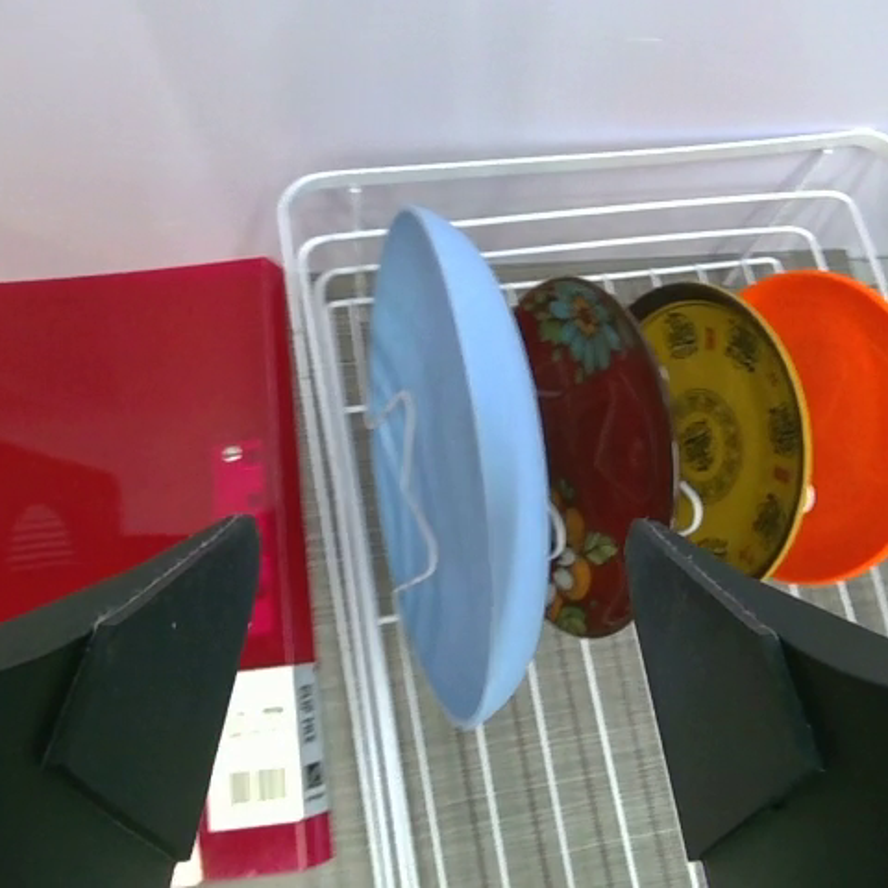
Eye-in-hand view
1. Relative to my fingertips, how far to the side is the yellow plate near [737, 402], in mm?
About 128 millimeters right, I think.
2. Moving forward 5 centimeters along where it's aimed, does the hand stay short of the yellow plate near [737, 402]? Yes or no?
Yes
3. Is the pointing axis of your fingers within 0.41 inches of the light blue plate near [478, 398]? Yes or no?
No
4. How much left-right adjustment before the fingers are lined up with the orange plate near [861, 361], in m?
About 0.182 meters right.
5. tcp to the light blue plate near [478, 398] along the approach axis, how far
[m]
Something like 0.056 meters.
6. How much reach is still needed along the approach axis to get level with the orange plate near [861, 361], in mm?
I'd say 148 millimeters.
